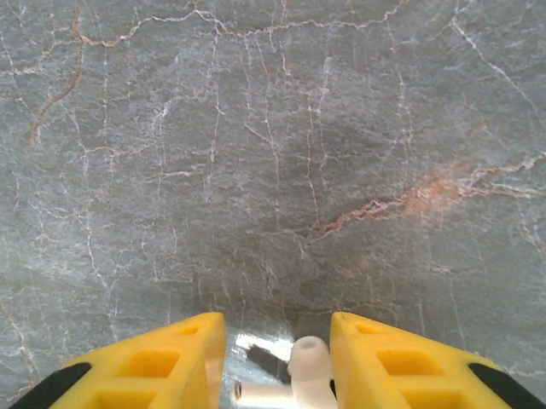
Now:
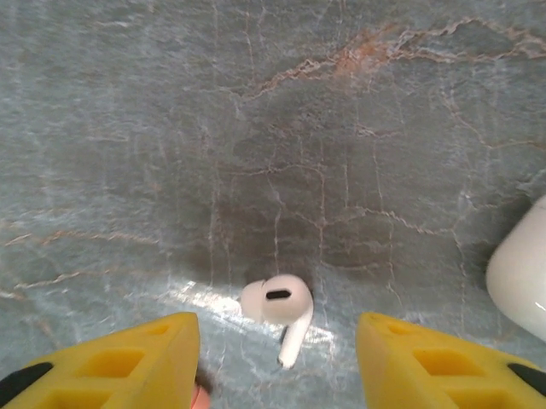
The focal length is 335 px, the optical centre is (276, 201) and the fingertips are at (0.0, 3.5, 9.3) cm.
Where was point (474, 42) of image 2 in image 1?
out of view
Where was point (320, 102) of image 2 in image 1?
[389, 242]
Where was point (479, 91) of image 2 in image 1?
out of view
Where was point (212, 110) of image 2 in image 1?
[275, 251]
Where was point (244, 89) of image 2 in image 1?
[308, 230]
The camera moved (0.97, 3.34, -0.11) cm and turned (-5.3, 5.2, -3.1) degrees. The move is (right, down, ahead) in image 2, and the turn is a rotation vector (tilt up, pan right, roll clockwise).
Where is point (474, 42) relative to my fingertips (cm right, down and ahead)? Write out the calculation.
Match in image 1: out of view, so can't triangulate
Depth: about 9.2 cm
Right of the camera = (x - centre x) * depth / focal length = (474 - 276) * 9.2 / 335 = 5.4 cm
Down from the camera = (y - centre y) * depth / focal length = (42 - 201) * 9.2 / 335 = -4.4 cm
Offset = (right, down, depth) - fingertips = (5.4, -4.4, 9.2) - (0.0, 3.5, 9.3) = (5.4, -7.9, -0.1) cm
Between the fingers? no
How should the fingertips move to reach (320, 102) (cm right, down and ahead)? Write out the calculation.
Match in image 1: (389, 242)
Lens distortion: small
With the camera's turn undone = (389, 242) rotated by (5.3, -5.2, 3.1) degrees = (354, 215)
Disparity in y = 215 - 102 = 113 px
Pixels from centre = 215 - 201 = 14 px
Depth = (focal length * move down - pixels from centre * move ahead) / disparity = (335 * 3.34 - 14 * (-0.11)) / 113 = (1118.9 - (-1.54)) / 113 = 1120.44 / 113 = 9.9 cm
Right of the camera = (x - centre x) * depth / focal length = (320 - 276) * 9.9 / 335 = 1.3 cm
Down from the camera = (y - centre y) * depth / focal length = (102 - 201) * 9.9 / 335 = -2.9 cm
Offset = (right, down, depth) - fingertips = (1.3, -2.9, 9.9) - (0.0, 3.5, 9.3) = (1.3, -6.4, 0.6) cm
Between the fingers? no
